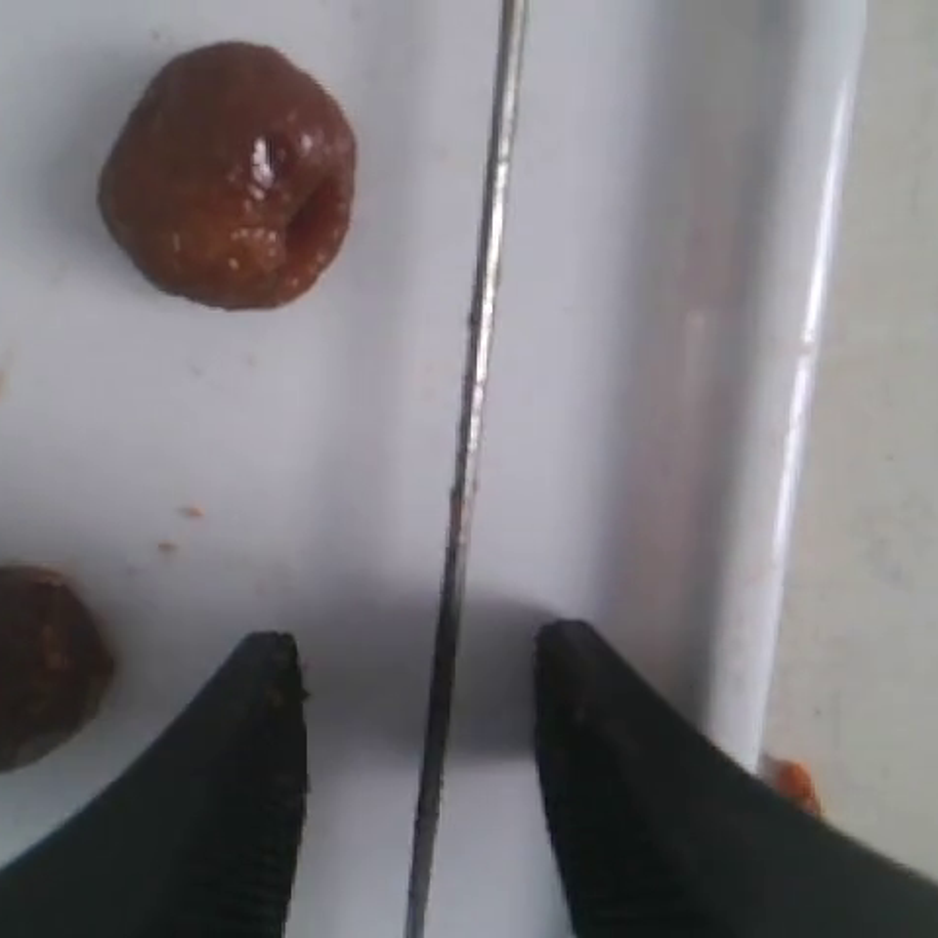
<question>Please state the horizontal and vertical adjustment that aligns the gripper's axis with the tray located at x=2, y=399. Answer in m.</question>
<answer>0.055 meters to the left, 0.032 meters up.</answer>
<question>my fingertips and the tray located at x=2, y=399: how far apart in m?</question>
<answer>0.068 meters.</answer>
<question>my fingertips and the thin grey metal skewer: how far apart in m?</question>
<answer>0.012 meters.</answer>
